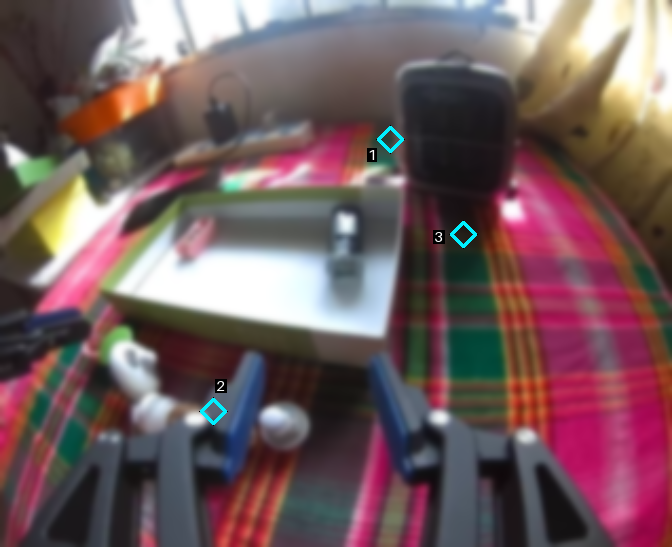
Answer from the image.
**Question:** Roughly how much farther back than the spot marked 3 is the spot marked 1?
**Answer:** Roughly 184 mm

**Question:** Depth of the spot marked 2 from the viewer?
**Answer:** Roughly 77 mm

